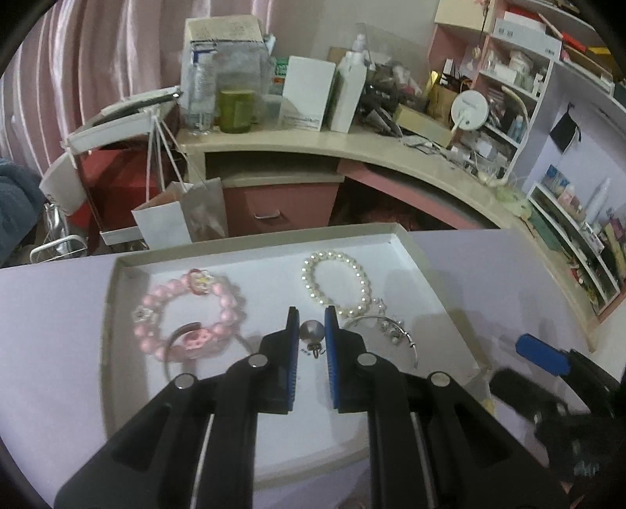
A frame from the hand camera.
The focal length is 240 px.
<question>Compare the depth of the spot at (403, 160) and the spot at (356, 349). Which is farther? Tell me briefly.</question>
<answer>It would be the spot at (403, 160).</answer>
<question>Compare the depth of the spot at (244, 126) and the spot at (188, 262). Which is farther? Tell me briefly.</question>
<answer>It would be the spot at (244, 126).</answer>
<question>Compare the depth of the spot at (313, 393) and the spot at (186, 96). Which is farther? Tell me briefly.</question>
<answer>It would be the spot at (186, 96).</answer>
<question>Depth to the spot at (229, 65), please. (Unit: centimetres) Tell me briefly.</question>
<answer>It's 37.4 cm away.</answer>
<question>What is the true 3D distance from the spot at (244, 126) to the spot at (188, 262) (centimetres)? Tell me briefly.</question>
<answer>About 38.8 cm apart.</answer>
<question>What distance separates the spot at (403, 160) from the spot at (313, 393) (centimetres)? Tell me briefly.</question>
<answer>Estimated: 56.7 cm.</answer>
